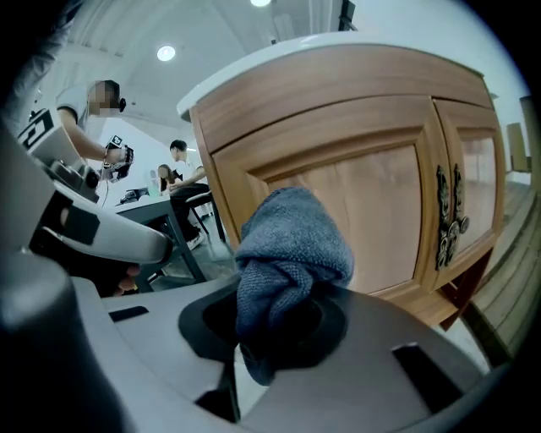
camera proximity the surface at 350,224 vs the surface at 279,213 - the surface at 279,213
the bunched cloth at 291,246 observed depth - 0.07 metres
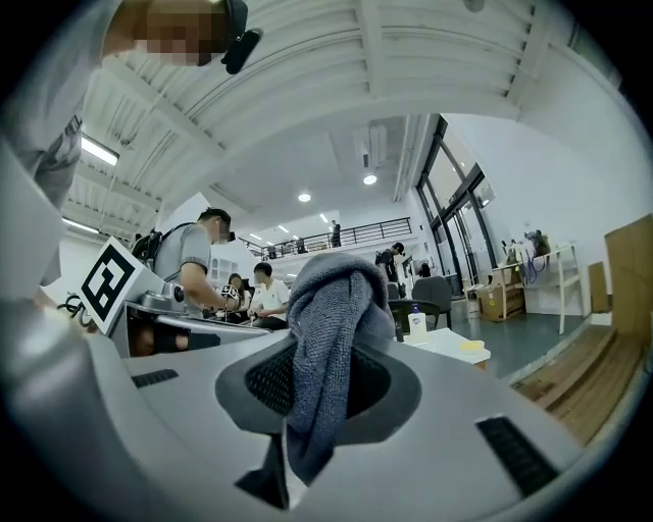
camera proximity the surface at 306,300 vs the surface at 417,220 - the surface at 306,300
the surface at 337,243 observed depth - 6.57 metres
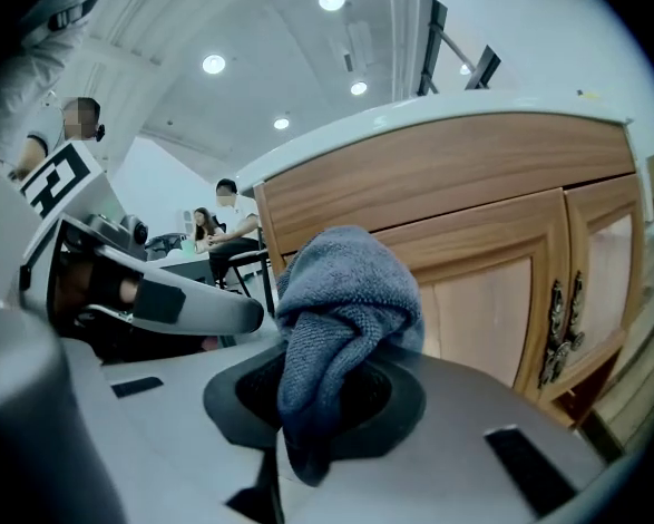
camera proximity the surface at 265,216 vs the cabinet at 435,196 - the cabinet at 435,196
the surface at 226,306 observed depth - 0.09 metres
